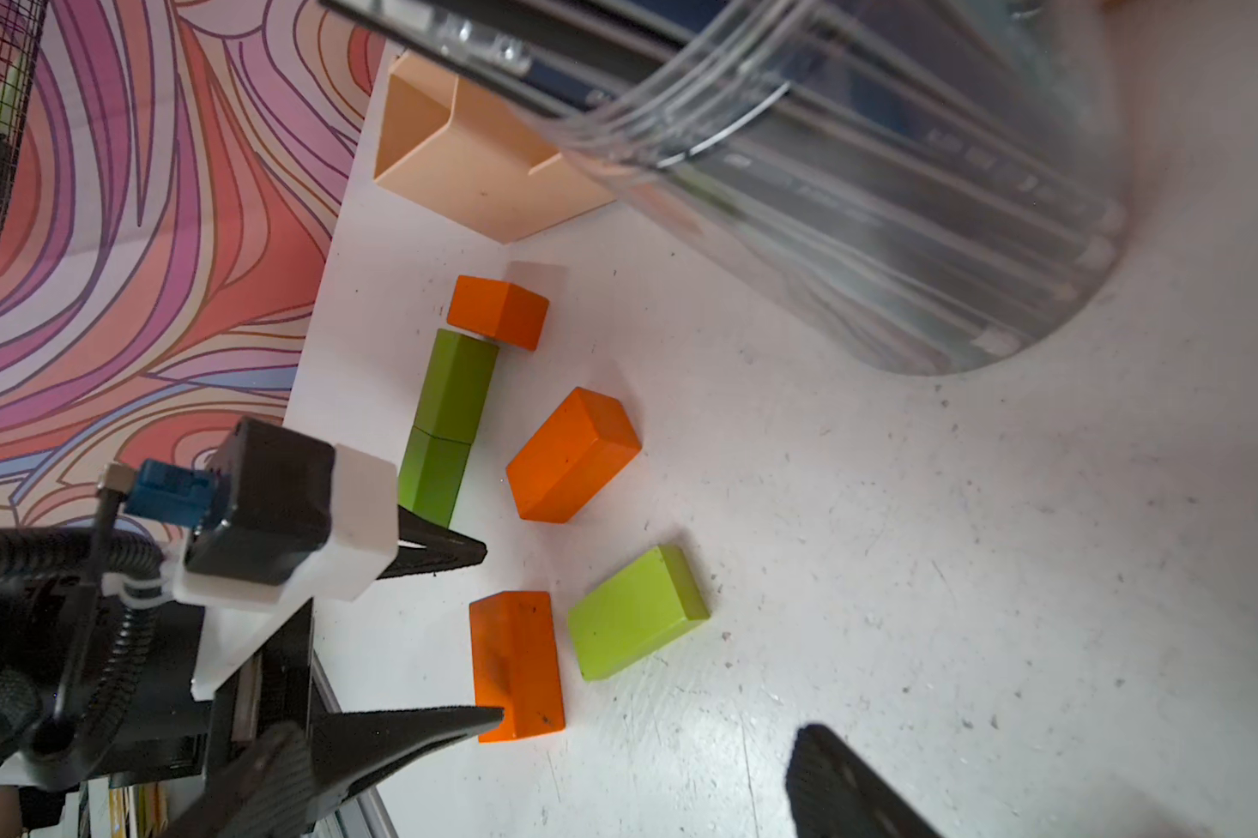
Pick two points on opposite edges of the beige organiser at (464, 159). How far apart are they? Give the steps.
Physical span ≈ 12.2 cm
Opposite edges: (385, 112), (580, 214)
Apparent span = √((580 - 385)² + (214 - 112)²) = 220 px
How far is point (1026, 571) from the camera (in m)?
0.155
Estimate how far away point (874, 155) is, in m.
0.100
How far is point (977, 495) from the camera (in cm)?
16.6
